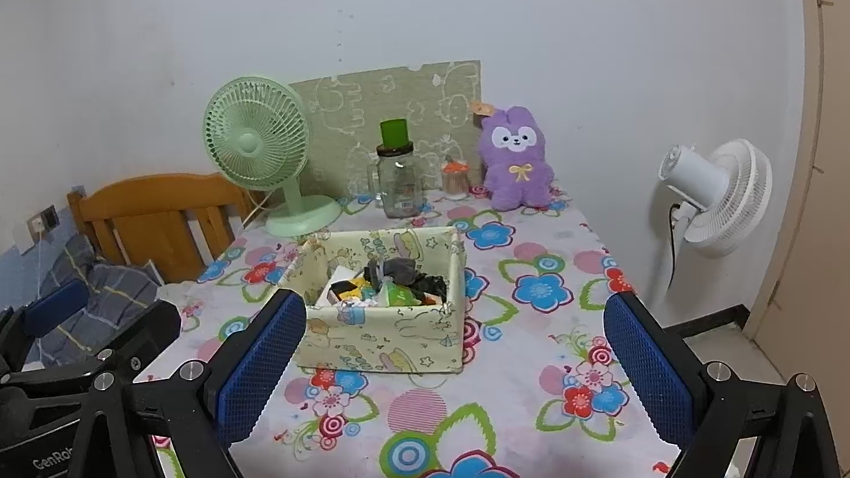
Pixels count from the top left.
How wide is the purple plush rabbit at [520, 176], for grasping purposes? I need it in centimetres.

Looks like 11.8 cm.

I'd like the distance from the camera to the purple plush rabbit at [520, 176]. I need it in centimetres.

It's about 67.8 cm away.

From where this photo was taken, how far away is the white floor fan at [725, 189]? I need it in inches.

Depth: 24.9 in.

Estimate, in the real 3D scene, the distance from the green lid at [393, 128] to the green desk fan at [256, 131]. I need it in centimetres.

Roughly 24.9 cm.

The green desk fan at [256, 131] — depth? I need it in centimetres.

About 54.1 cm.

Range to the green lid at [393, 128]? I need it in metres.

Maybe 0.653 m.

